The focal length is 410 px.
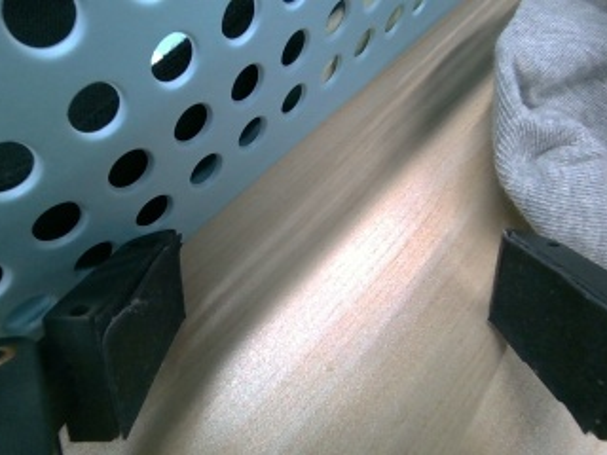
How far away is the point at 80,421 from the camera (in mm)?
61

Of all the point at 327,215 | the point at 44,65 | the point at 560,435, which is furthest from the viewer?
the point at 327,215

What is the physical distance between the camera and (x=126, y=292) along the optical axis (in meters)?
0.07

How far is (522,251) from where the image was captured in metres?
0.08

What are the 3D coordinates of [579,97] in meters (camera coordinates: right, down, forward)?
(0.079, -0.037, 0.117)

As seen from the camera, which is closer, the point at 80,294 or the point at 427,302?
the point at 80,294

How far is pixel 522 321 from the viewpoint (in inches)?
3.17

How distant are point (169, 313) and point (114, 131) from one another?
3.6 cm

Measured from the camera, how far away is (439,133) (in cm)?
13.2

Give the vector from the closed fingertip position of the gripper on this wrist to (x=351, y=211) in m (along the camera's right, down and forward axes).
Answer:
(0.006, -0.012, 0.003)

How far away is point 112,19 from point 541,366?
91mm

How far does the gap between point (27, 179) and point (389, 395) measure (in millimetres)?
83

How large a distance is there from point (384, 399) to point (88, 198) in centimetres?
7.4

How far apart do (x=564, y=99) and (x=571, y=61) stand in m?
0.01

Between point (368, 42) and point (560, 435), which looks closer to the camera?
point (560, 435)

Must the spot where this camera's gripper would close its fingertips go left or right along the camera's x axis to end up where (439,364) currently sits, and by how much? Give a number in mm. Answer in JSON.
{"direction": "right", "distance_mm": 24}

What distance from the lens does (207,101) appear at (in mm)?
81

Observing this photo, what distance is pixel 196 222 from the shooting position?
0.348ft

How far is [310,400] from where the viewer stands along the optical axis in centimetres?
9.2

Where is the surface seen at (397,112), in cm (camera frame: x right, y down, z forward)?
(3.1, -3.8, 13.5)

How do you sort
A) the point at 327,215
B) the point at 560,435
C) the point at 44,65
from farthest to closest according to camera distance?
the point at 327,215
the point at 560,435
the point at 44,65

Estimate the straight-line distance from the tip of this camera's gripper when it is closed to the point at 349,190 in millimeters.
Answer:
20

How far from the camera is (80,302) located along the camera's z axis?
0.06 metres

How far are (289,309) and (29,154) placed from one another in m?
0.06

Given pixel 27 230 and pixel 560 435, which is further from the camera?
pixel 560 435

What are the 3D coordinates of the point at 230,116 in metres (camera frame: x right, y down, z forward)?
(-0.016, -0.024, 0.089)

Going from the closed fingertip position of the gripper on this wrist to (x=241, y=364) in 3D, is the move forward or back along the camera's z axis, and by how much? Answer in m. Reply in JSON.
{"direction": "back", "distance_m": 0.018}
